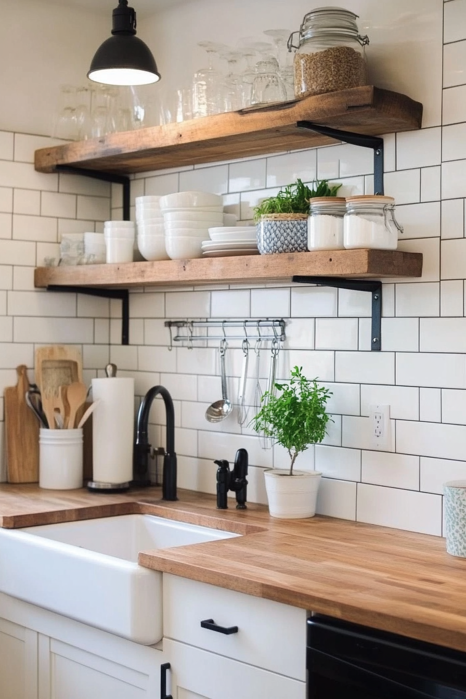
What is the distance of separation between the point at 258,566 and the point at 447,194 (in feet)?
3.44

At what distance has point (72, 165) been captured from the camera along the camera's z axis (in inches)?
119

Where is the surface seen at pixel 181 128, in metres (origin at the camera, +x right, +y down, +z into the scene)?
(-0.15, -0.65, 2.58)

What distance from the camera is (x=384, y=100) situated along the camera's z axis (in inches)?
84.2

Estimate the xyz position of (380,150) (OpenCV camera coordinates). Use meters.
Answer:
(0.40, -0.54, 2.38)

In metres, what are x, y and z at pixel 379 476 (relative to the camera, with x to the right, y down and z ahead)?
(0.40, 0.35, 2.38)

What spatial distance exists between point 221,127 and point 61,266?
0.89 metres

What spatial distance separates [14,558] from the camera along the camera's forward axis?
239cm

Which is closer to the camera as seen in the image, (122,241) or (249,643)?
(249,643)

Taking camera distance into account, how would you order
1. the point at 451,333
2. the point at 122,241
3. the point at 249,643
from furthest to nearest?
the point at 122,241
the point at 451,333
the point at 249,643

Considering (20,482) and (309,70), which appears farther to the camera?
(20,482)

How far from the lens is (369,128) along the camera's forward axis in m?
2.31

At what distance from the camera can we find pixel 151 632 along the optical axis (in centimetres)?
201

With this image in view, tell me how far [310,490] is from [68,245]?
128cm

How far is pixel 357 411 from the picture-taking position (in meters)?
2.44

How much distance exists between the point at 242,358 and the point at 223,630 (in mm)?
1094

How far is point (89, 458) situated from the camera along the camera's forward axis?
3.18 meters

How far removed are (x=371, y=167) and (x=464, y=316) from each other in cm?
52

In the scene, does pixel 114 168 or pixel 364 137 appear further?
pixel 114 168

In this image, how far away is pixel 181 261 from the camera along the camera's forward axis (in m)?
2.58

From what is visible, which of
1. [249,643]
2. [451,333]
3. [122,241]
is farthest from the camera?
[122,241]

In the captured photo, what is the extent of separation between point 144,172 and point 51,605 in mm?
1597

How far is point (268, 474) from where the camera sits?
247cm
